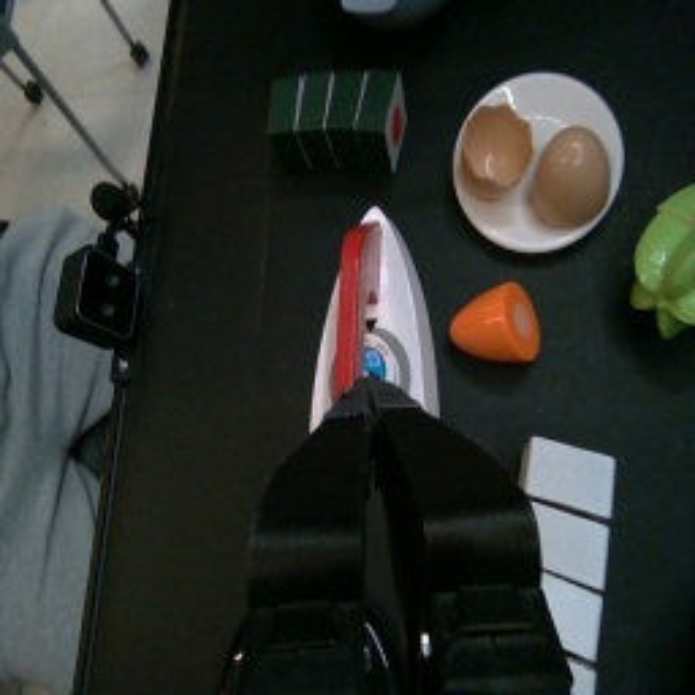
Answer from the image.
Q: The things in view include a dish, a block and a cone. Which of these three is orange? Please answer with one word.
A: Cone
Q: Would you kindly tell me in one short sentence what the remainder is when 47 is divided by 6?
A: The remainder is 5 when 47 is divided by 6.
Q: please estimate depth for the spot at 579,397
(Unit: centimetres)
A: 24.2 centimeters
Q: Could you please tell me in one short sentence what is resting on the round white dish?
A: A brown egg and a broken, empty eggshell are on the white dish.
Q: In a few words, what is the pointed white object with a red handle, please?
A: A toy clothes iron.
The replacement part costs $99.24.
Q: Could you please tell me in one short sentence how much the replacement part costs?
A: The replacement part costs $99.24.
